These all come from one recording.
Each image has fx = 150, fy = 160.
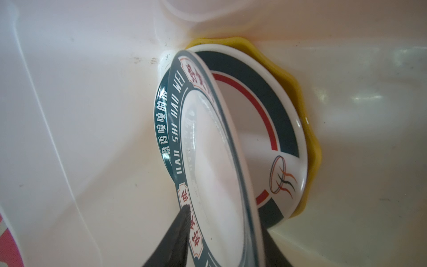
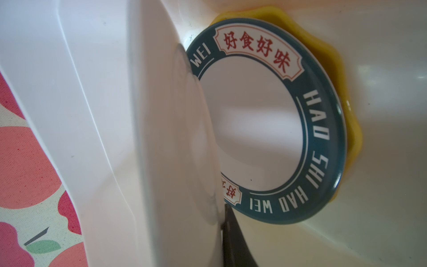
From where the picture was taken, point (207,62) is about 0.146 m away.
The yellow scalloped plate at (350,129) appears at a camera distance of 0.098 m.
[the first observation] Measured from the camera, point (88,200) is 0.192 m away.
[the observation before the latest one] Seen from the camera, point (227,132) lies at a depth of 0.069 m.
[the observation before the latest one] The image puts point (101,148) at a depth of 0.199 m.
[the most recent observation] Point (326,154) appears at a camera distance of 0.099 m.
